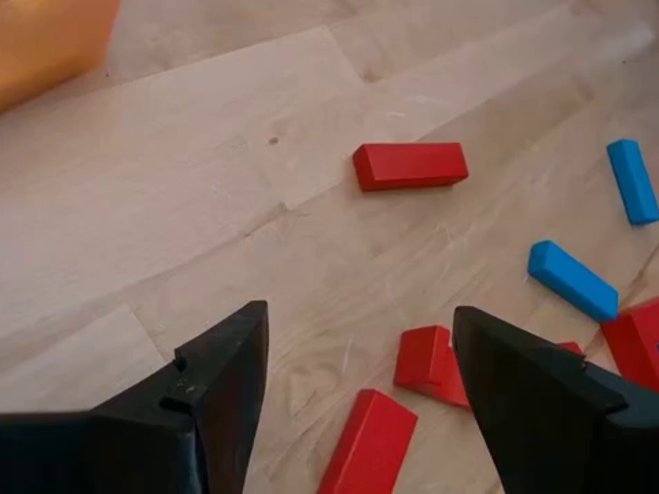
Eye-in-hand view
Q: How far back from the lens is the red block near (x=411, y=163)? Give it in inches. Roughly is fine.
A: Close to 11 in.
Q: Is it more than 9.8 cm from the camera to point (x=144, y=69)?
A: Yep.
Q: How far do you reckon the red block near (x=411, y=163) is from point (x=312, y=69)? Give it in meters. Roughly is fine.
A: That's roughly 0.08 m.
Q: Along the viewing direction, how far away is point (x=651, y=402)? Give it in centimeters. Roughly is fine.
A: 6 cm, roughly.
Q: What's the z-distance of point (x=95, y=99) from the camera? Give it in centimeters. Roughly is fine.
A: 21 cm from the camera.
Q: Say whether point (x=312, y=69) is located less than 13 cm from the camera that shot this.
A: Nope.
